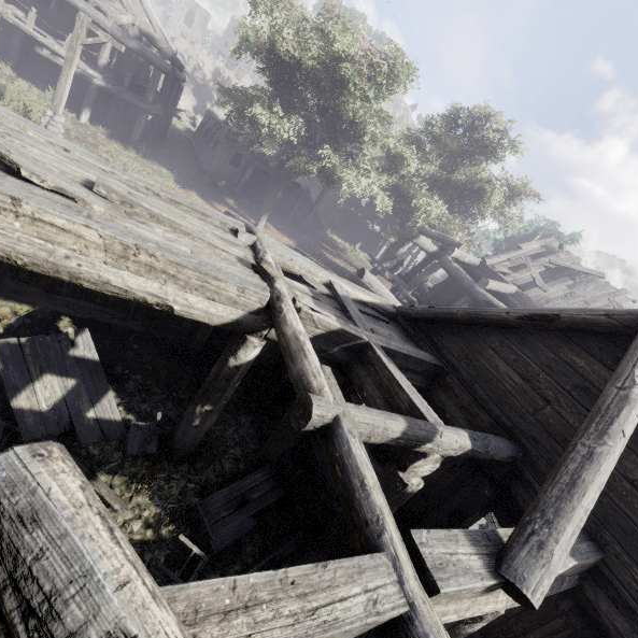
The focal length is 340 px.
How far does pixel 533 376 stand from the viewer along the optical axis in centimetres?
652

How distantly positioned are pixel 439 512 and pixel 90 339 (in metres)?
7.88

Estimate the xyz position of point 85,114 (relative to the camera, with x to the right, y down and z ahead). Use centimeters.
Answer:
(-1224, -1070, 1815)

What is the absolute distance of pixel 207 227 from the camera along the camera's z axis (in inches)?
251

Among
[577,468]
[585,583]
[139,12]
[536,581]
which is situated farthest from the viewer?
[139,12]

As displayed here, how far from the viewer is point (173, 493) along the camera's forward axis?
6595 millimetres

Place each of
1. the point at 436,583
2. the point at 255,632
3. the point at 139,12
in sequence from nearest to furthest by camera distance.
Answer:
the point at 255,632 < the point at 436,583 < the point at 139,12

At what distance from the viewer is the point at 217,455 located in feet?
25.2

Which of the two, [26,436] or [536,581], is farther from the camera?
[26,436]

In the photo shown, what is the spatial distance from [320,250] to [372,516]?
23.7 m

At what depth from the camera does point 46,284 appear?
673cm

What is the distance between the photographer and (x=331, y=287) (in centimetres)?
794

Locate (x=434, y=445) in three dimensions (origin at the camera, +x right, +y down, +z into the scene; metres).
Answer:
(1.60, 1.77, 4.79)

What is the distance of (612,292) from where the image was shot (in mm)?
15857

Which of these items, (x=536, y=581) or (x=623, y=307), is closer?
(x=536, y=581)

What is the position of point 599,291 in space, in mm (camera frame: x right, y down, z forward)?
(12792, -1268, 15891)

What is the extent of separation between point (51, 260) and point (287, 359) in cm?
301

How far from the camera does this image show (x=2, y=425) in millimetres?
5470

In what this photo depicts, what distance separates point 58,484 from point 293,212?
27.2 m

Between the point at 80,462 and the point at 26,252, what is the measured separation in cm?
386

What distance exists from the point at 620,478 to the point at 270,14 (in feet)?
62.5

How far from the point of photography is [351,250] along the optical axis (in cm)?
2984
